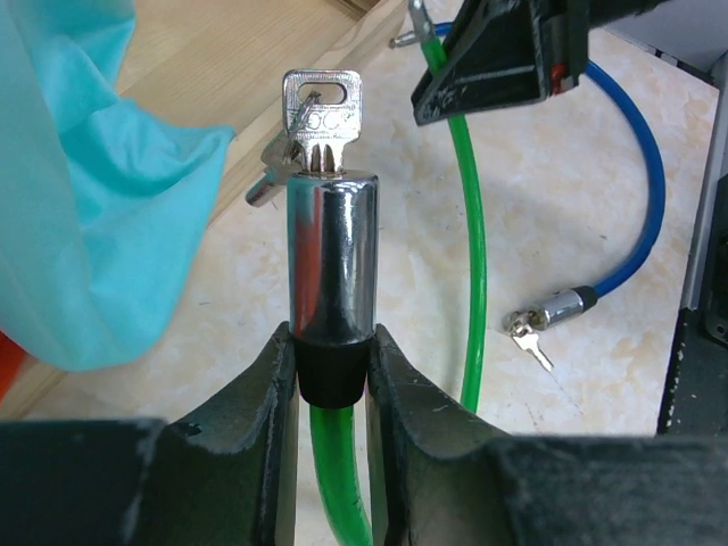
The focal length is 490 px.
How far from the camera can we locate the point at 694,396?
42.4 cm

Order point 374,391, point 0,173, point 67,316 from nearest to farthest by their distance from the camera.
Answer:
point 374,391 < point 0,173 < point 67,316

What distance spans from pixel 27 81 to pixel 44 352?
116mm

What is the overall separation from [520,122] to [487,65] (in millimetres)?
225

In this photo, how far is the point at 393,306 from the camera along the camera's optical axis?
393 millimetres

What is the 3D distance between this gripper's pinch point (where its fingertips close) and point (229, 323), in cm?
22.7

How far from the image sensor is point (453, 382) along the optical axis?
0.381m

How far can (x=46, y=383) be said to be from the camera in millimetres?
297

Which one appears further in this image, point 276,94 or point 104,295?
point 276,94

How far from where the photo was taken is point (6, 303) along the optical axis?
0.171 m

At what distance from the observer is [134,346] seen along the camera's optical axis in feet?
0.890

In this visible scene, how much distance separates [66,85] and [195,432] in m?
0.400

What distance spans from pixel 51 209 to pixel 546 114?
46.7cm

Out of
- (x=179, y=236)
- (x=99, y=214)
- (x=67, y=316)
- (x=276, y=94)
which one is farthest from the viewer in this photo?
(x=276, y=94)

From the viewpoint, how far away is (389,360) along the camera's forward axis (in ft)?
0.372

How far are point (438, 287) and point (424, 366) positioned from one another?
0.224ft

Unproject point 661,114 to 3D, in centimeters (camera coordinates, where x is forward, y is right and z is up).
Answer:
(55.8, 32.7, 17.5)

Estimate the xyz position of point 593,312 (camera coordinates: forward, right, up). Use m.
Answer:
(0.436, 0.197, -0.034)

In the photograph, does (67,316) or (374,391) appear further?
(67,316)

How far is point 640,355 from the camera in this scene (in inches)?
16.93

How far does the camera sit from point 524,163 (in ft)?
1.590

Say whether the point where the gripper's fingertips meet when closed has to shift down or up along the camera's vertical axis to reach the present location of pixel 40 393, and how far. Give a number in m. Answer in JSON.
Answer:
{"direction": "down", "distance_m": 0.057}

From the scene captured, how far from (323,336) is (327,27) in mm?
452

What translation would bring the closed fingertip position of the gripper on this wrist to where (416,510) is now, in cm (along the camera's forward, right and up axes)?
(-8.1, 1.6, -1.3)

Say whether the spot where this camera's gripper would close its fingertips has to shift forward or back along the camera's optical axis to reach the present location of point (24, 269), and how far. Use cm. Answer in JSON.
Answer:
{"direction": "forward", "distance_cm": 4.7}

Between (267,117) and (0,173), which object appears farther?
(267,117)

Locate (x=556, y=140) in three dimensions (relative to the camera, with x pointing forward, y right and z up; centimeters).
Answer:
(50.6, 19.4, 13.4)
